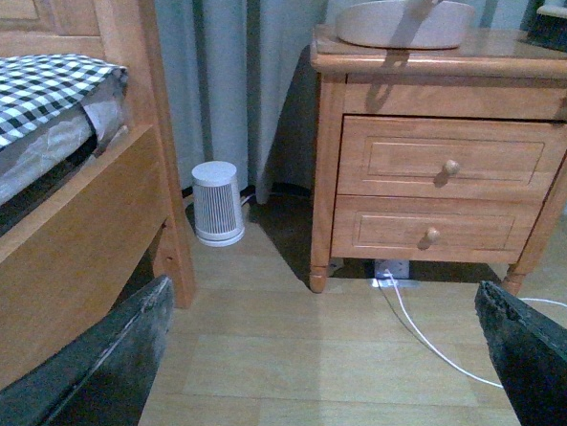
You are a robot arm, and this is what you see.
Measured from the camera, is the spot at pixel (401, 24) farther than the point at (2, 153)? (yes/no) yes
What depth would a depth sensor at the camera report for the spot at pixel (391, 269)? around 89.1 cm
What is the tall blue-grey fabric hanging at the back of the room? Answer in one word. Curtain
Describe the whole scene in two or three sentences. A wooden bed frame with a checked cover stands on the left, and a wooden piece of furniture with drawers and round knobs stands on the right. Between them, a white cylindrical device sits on the pale floor in front of a blue-grey curtain, and a white cable runs across the floor on the right. Dark gripper fingers reach in from the two bottom corners.
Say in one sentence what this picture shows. It shows part of a bedroom with a wooden bed on the left, a wooden chest of drawers on the right and a white cylinder on the floor between them.
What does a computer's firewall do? Filters network traffic to block unwanted connections
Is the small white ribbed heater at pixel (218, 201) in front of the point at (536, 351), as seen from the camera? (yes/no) no
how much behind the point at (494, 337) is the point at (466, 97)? around 50.8 cm
